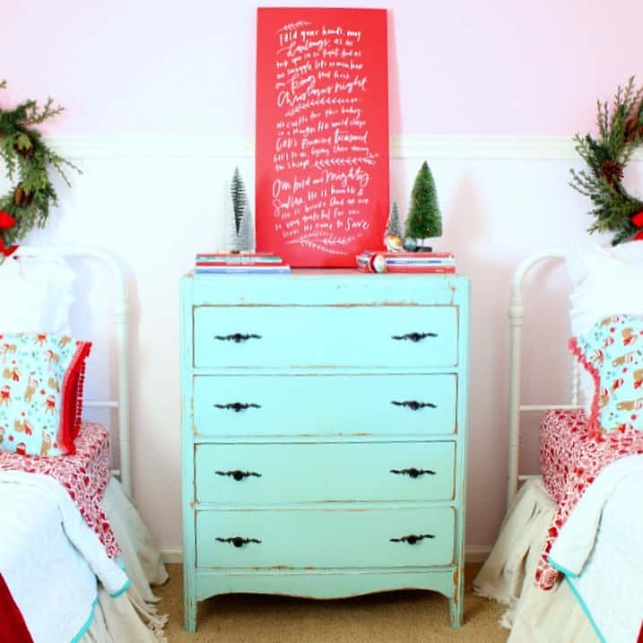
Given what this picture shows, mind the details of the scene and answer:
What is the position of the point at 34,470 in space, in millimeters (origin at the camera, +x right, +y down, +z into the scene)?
(-705, 366, 1992)

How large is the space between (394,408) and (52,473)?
2.92 feet

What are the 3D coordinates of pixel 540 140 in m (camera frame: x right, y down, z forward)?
(0.70, -0.58, 2.60)

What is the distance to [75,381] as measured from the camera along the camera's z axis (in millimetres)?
2193

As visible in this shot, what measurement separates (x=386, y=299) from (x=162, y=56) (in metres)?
1.09

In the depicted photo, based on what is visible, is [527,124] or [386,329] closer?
[386,329]

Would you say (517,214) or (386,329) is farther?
(517,214)

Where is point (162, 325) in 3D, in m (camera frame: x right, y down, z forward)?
(-0.52, 0.01, 2.63)

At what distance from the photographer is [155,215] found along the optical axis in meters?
2.61

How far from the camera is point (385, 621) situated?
2320 mm

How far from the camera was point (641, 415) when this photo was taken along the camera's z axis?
82.6 inches

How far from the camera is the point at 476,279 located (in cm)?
266

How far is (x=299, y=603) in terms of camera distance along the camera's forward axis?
95.0 inches

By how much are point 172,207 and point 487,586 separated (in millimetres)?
1544

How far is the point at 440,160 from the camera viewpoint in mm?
2607

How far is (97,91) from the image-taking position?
2.54 m

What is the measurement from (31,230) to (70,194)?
167mm

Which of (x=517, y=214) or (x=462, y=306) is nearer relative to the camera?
(x=462, y=306)

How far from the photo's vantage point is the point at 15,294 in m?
2.33

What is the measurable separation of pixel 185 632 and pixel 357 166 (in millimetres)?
1480

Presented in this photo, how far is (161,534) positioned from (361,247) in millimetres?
1170
